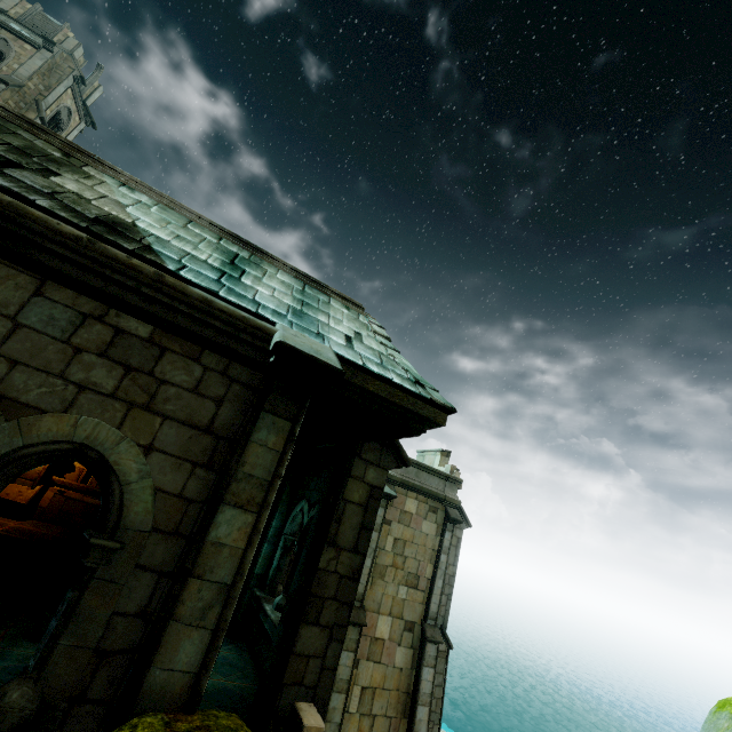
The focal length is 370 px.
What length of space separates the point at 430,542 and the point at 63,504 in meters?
13.9

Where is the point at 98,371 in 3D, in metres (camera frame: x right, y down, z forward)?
(-2.33, 0.04, 3.19)

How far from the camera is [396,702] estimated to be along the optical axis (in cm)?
1387

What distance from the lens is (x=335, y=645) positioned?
5.43 m

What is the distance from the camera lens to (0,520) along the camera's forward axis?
10.3 metres

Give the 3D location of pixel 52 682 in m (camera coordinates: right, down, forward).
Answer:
(-2.26, 2.27, 2.63)

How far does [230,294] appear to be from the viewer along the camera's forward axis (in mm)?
4055

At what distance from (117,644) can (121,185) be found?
4.98 metres

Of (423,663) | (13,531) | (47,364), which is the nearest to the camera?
(47,364)

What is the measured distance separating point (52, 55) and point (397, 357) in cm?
3712

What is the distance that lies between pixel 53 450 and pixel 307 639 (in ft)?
14.3

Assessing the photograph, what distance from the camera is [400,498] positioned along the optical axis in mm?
16234

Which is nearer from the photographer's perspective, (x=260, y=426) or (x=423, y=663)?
(x=260, y=426)

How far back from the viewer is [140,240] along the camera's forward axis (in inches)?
156

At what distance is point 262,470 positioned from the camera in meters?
3.45

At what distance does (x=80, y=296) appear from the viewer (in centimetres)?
326

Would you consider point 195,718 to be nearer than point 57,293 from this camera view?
Yes

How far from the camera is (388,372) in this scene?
478cm

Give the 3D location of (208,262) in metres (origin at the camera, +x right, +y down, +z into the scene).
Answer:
(-1.93, -1.27, 4.50)

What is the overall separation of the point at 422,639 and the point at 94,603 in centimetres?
1588

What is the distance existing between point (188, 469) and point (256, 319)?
1538mm

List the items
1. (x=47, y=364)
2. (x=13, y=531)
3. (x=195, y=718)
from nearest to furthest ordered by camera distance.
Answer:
(x=195, y=718) < (x=47, y=364) < (x=13, y=531)
